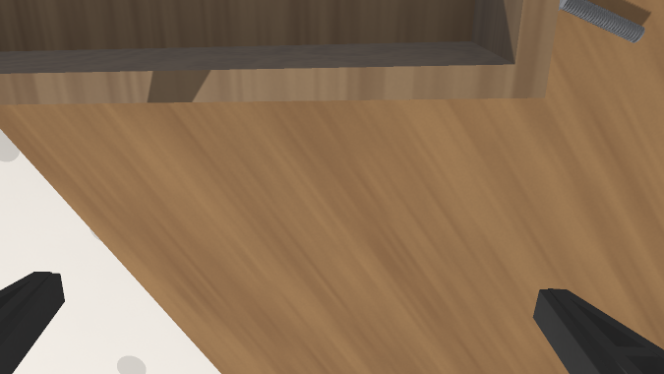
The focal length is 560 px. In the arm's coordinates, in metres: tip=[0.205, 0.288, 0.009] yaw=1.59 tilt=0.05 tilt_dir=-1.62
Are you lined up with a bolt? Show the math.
Bolt: pixel (599, 16)
Spot straight below the gripper: (313, 172)
Error right in the picture ≈ 0.080 m
Error up in the picture ≈ 0.052 m
Picture right, in the arm's axes = (cos(yaw), sin(yaw)) = (cos(1.59), sin(1.59)) = (-0.019, 1.000)
Picture up, in the arm's axes = (-sin(yaw), cos(yaw)) = (-1.000, -0.019)
Move = error right · picture right + error up · picture up = 0.080 · (-0.019, 1.000) + 0.052 · (-1.000, -0.019) = (-0.054, 0.079) m
Goal = tip + move = (0.205, 0.288) + (-0.054, 0.079) = (0.151, 0.367) m
Length of the move = √((-0.054)² + 0.079²) = 0.096 m
Lined up (within 0.02 m)? 0.096 ≥ 0.02, so no
